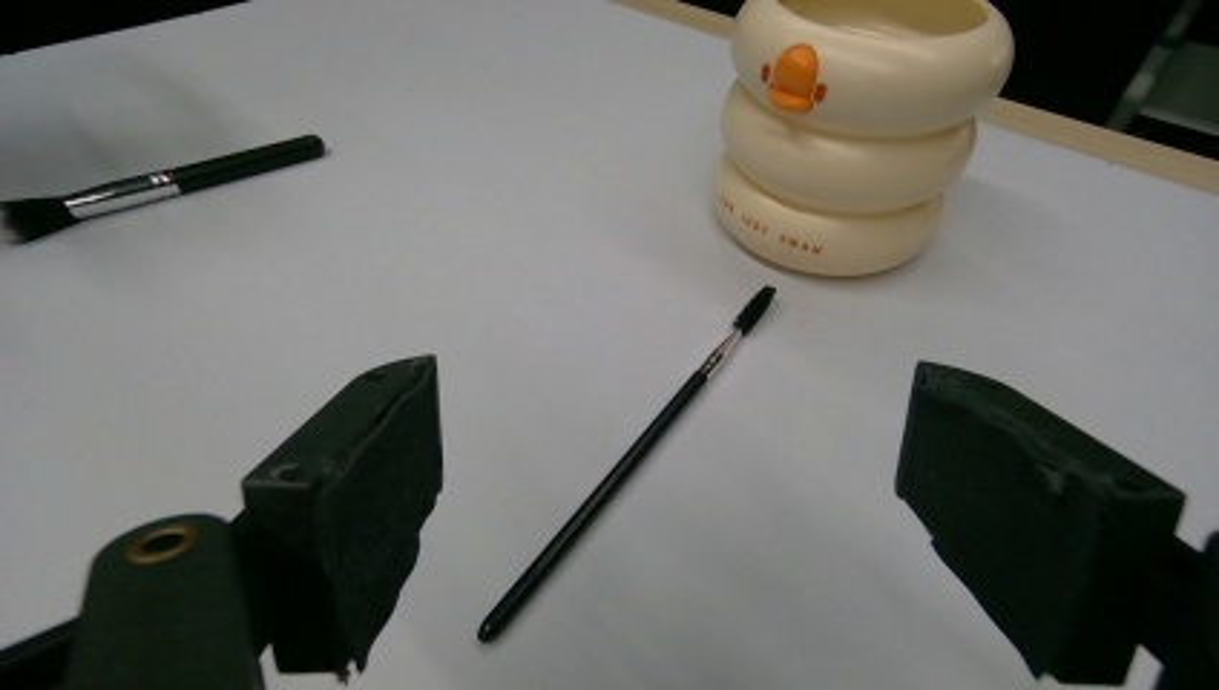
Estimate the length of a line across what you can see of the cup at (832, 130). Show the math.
True span: about 9.6 cm
Edges: (721, 119), (973, 146)
Span in the image = sqrt((973 - 721)^2 + (146 - 119)^2) = 253 px
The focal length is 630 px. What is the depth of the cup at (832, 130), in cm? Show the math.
Distance = focal length * true span / span in the image = 630 * 9.6 / 253 = 23.9 cm
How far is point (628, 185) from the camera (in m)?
0.322
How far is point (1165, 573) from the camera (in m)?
0.063
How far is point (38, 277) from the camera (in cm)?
27.8
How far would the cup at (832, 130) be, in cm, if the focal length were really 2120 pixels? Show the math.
Distance = focal length * true span / span in the image = 2120 * 9.6 / 253 = 80.4 cm
